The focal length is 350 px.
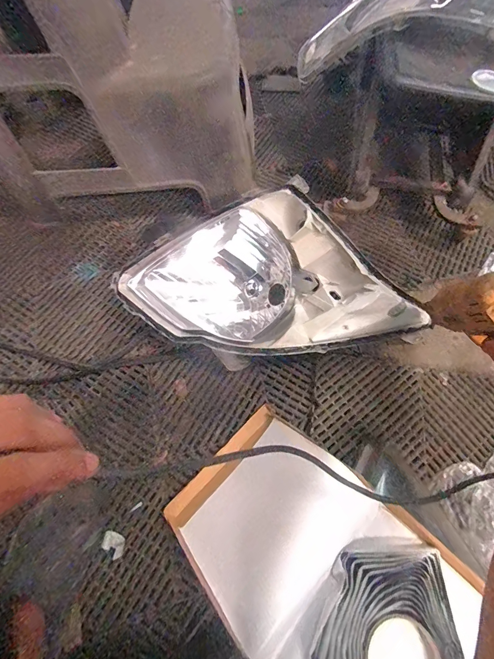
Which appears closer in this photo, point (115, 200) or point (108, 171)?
point (108, 171)

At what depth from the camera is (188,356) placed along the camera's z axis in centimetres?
67.9

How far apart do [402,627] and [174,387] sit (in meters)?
0.470

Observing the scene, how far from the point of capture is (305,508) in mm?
469

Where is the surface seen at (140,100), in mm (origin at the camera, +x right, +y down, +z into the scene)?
(-173, -377, 561)

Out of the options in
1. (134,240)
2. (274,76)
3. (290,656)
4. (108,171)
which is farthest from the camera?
(274,76)

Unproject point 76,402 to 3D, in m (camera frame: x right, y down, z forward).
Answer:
(-0.295, 0.125, 0.654)

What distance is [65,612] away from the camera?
0.519 meters

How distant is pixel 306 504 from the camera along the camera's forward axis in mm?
473

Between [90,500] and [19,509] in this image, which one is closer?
[19,509]

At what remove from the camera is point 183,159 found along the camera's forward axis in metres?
0.651

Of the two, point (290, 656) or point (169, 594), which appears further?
point (169, 594)

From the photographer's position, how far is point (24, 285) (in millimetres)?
743

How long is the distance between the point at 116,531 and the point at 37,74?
70.3 centimetres

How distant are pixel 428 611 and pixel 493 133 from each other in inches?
28.67

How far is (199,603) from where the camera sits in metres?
0.557

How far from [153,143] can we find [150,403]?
47.0 centimetres

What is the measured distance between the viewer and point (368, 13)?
0.517m

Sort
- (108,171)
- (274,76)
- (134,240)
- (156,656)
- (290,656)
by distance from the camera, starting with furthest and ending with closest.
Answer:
(274,76), (134,240), (108,171), (156,656), (290,656)

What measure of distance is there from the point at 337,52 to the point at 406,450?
0.696 metres

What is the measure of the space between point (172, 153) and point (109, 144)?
111mm

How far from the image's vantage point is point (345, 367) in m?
0.645

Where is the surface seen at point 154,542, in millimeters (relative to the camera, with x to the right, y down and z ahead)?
(-140, 329, 587)
